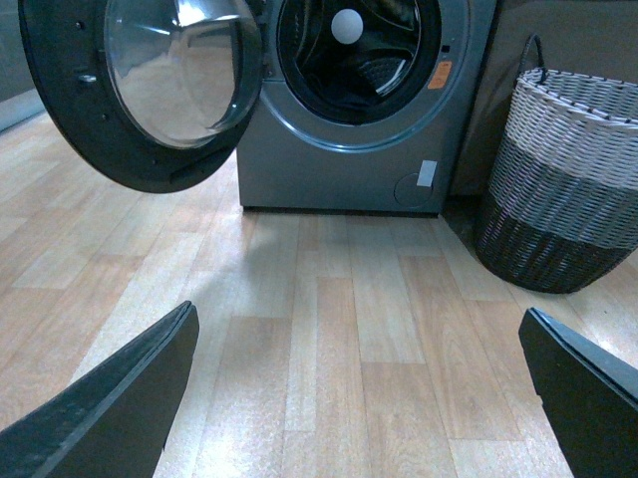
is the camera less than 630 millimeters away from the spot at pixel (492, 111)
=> No.
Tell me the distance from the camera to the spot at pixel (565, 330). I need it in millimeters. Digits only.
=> 89
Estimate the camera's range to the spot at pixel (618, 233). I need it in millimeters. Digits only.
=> 810
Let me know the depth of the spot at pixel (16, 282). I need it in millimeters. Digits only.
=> 886
